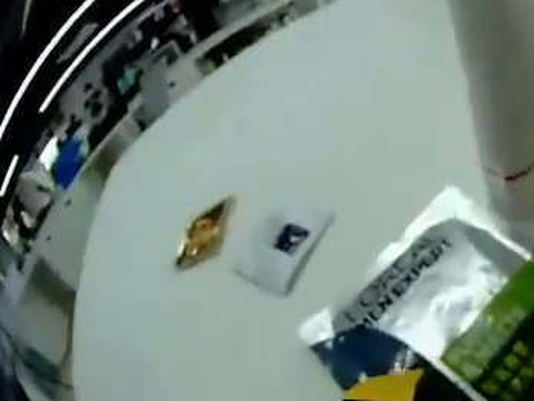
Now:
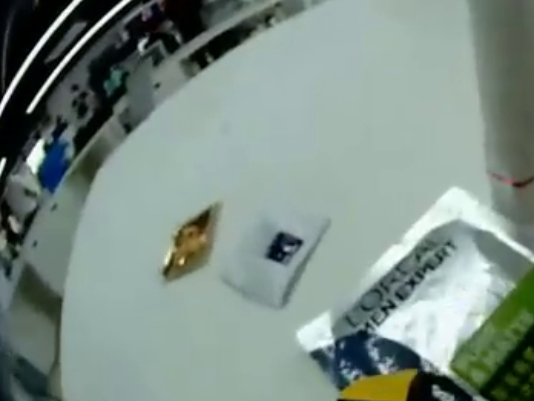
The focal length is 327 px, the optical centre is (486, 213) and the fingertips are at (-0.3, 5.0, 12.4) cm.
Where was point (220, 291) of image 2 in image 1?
[230, 280]
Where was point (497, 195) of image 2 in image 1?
[493, 192]
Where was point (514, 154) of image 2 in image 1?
[505, 151]
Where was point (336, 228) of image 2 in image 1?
[341, 221]
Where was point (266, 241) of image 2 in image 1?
[275, 232]
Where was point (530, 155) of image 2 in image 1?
[519, 152]
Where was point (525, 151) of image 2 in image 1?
[514, 148]
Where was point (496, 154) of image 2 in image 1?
[488, 151]
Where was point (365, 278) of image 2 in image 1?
[365, 275]
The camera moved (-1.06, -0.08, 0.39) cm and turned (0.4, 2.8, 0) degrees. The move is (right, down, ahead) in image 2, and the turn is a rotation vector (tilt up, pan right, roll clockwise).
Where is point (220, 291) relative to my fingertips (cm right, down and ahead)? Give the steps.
In image 1: (230, 280)
Lens distortion: too large to triangulate
Depth ≈ 15.6 cm
Right of the camera ≈ -17.4 cm
Down from the camera ≈ 5.0 cm
Offset = (right, down, depth) - fingertips = (-17.4, 5.0, 15.6) - (-0.3, 5.0, 12.4) = (-17.1, 0.0, 3.2) cm
Between the fingers? no
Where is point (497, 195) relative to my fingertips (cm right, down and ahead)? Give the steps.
In image 1: (493, 192)
Lens distortion: small
Corrected for the turn = (493, 192) rotated by (-0.4, -2.8, 0) degrees = (477, 194)
Parallax in x = 477 - 497 = -20 px
Pixels from centre = 477 - 486 = -9 px
Depth = (focal length * move right - pixels from centre * move ahead) / parallax = (327 * (-1.06) - (-9) * 0.39) / (-20) = (-346.62 - (-3.51)) / (-20) = -343.11 / (-20) = 17.2 cm
Right of the camera = (x - centre x) * depth / focal length = (497 - 486) * 17.2 / 327 = 0.6 cm
Down from the camera = (y - centre y) * depth / focal length = (195 - 213) * 17.2 / 327 = -0.9 cm
Offset = (right, down, depth) - fingertips = (0.6, -0.9, 17.2) - (-0.3, 5.0, 12.4) = (0.9, -5.9, 4.8) cm
Between the fingers? no
